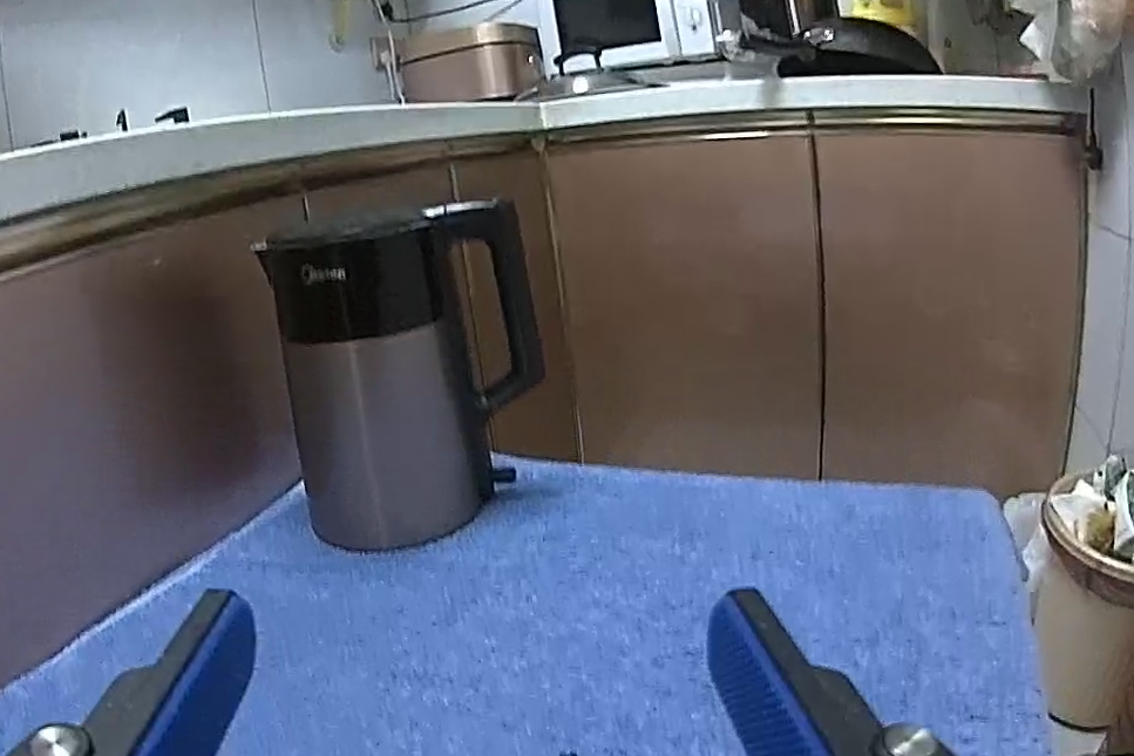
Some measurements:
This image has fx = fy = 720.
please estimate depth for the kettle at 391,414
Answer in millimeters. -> 517 millimeters
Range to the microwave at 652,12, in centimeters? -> 143.3 centimeters
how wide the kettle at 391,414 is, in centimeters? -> 19.3 centimeters
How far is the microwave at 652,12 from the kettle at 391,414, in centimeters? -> 135.7 centimeters
